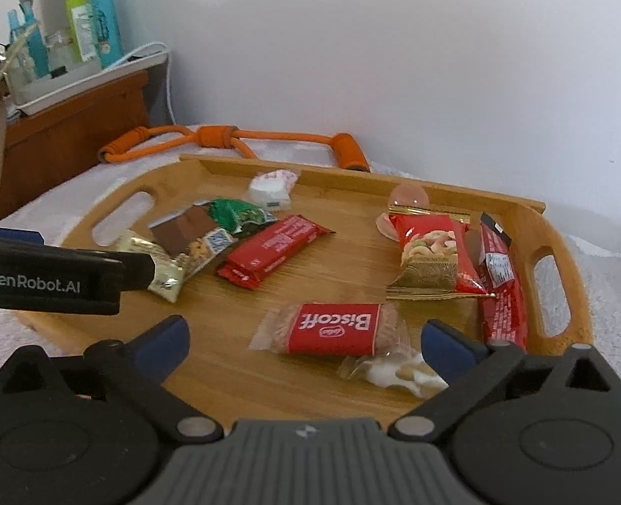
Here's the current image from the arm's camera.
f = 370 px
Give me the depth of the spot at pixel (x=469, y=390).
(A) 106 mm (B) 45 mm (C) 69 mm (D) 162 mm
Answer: C
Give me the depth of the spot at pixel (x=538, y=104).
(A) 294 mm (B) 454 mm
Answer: A
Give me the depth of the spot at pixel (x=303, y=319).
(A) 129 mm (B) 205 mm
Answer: B
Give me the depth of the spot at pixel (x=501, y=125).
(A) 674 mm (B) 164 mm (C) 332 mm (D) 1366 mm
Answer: C
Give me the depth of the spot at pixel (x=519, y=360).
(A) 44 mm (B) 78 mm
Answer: B
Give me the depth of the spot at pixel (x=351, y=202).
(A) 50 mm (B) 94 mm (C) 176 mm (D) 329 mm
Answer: D
